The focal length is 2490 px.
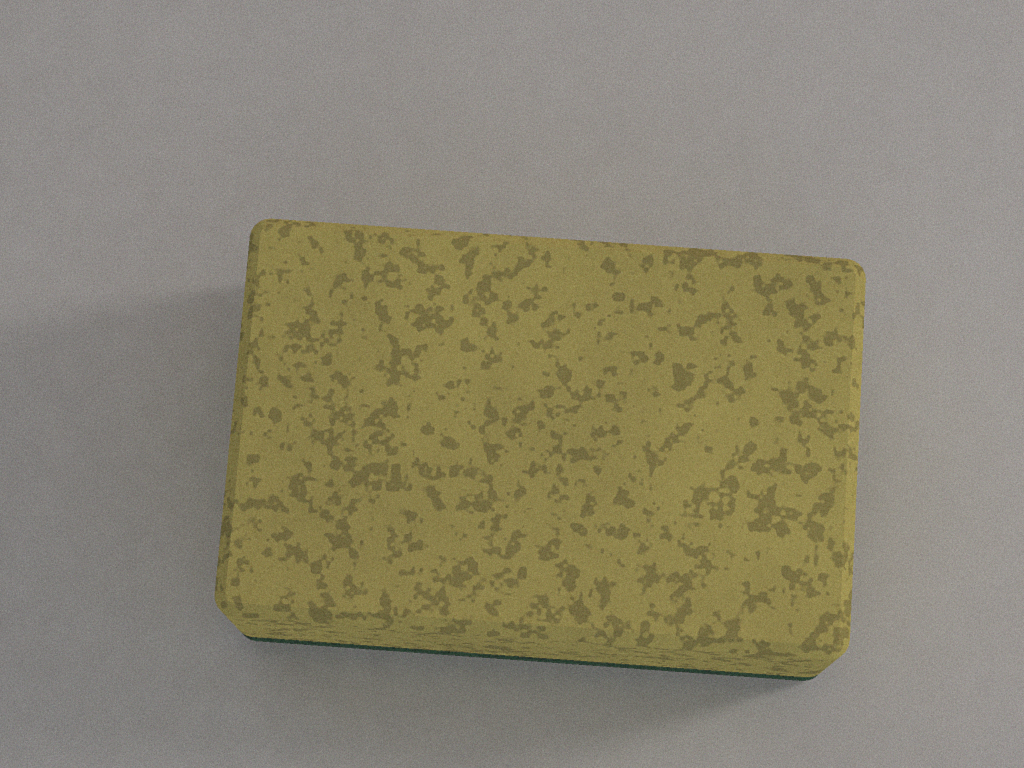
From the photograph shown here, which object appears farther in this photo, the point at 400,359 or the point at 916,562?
the point at 916,562

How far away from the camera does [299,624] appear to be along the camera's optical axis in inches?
16.14

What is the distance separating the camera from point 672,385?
411mm

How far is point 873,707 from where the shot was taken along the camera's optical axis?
1.442ft

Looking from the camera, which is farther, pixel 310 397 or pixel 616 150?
pixel 616 150

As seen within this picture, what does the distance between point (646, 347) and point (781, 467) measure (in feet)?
0.10

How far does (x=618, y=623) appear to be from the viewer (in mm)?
403

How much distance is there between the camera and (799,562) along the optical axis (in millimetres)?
405

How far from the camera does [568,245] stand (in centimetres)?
41.7

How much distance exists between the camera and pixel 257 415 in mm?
410

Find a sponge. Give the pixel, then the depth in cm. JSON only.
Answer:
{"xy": [544, 450], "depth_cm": 40.9}

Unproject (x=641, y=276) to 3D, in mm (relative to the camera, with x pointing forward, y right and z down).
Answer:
(415, 22, -18)

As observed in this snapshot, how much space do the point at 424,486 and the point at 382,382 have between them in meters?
0.02

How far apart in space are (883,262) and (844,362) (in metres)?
0.05

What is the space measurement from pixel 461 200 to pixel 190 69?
57 millimetres

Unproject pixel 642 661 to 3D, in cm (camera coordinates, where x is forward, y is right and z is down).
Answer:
(42.7, 2.2, 4.8)

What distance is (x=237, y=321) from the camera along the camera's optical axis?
45.5 centimetres

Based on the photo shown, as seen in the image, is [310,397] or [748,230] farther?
[748,230]
